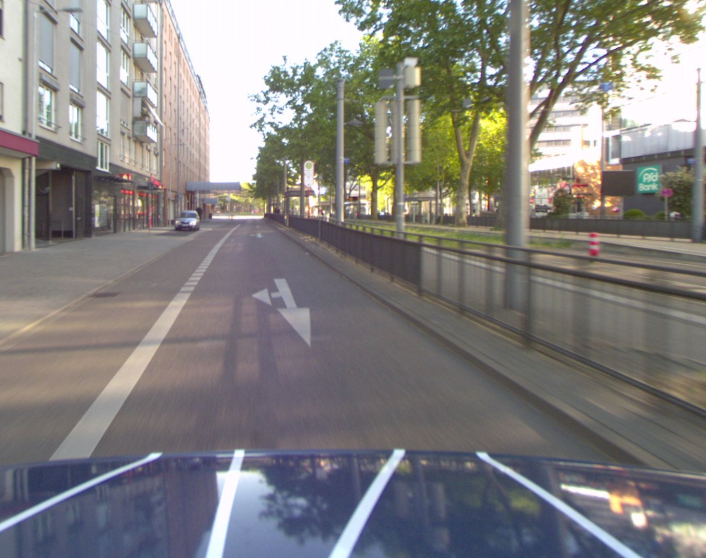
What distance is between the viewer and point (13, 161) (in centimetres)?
1360

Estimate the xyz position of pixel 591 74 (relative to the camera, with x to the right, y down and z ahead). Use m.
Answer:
(13.02, -11.80, 29.54)

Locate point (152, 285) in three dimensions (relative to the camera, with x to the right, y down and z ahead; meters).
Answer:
(-4.52, 0.18, 10.04)

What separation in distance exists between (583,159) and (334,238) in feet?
278

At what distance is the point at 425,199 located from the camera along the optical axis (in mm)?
49834

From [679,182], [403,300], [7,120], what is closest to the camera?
[403,300]

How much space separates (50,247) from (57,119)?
18.0 ft

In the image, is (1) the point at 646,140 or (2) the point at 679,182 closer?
(2) the point at 679,182

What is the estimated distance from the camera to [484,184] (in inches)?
3007

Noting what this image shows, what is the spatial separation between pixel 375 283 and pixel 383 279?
53cm

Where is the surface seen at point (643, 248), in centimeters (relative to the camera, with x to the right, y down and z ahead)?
(892, -115, 1788)

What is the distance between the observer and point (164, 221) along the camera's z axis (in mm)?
42249

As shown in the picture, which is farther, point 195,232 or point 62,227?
point 195,232

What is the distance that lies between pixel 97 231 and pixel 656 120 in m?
53.1

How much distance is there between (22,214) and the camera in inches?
572

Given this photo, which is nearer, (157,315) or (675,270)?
(157,315)

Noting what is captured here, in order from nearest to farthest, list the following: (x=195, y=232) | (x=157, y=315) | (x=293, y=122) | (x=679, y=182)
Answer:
1. (x=157, y=315)
2. (x=293, y=122)
3. (x=195, y=232)
4. (x=679, y=182)

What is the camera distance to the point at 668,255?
663 inches

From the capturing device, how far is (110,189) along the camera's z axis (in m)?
24.9

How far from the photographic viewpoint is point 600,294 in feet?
30.2

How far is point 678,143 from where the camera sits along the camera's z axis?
50.6 metres

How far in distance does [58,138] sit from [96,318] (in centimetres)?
1473

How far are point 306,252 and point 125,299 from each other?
329 inches
